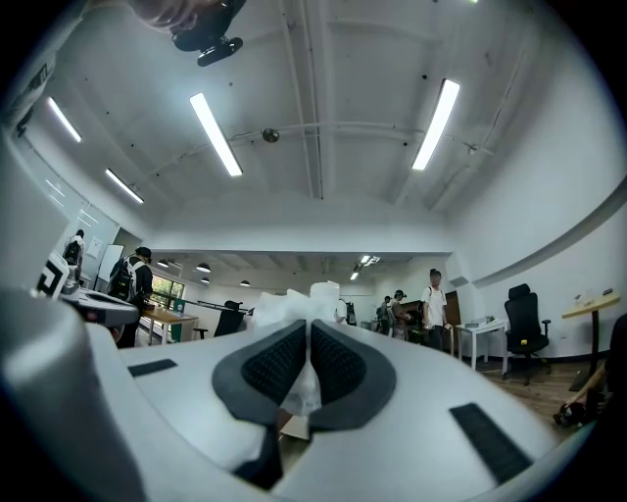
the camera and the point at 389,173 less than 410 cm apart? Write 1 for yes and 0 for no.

1

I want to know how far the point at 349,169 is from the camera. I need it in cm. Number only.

251.5

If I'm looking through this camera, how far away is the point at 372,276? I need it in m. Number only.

5.813

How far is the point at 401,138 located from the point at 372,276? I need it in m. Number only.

5.057

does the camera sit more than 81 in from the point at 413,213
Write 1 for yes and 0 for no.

1

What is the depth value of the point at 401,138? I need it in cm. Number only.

180.2

